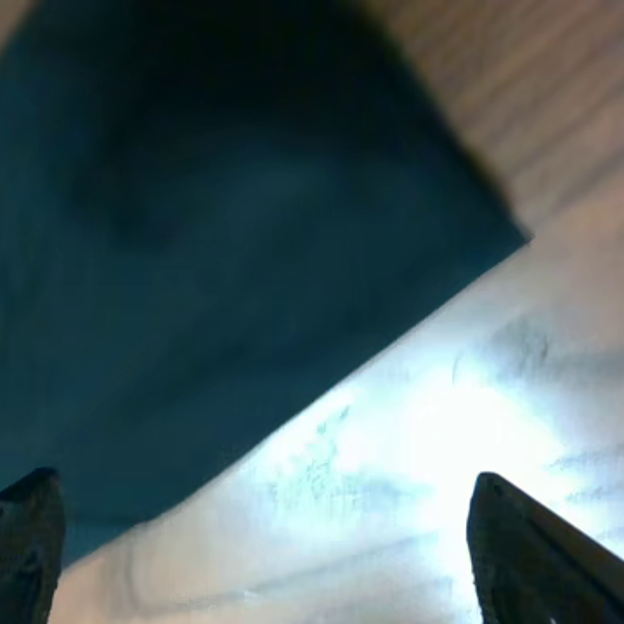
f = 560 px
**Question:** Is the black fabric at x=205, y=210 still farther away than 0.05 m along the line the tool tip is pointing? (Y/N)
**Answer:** Y

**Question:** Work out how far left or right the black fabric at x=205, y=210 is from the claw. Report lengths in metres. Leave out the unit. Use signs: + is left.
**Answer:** 0.017

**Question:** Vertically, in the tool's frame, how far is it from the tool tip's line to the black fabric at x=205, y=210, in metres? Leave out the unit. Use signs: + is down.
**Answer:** -0.032

